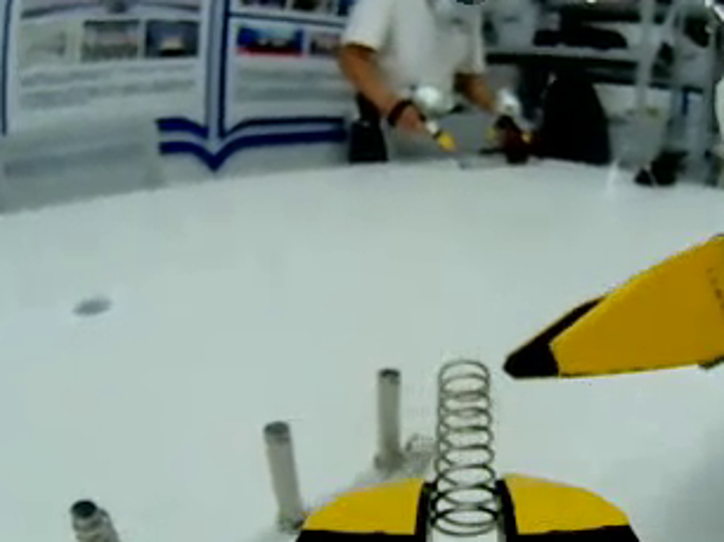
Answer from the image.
Taking depth into account, pixel (656, 166) and pixel (488, 230) are 33.0 inches apart.
Pixel (488, 230) and pixel (715, 512) differ in depth, and the closer of them is pixel (715, 512).
For pixel (656, 166) versus pixel (543, 50), closer to the camera is pixel (656, 166).
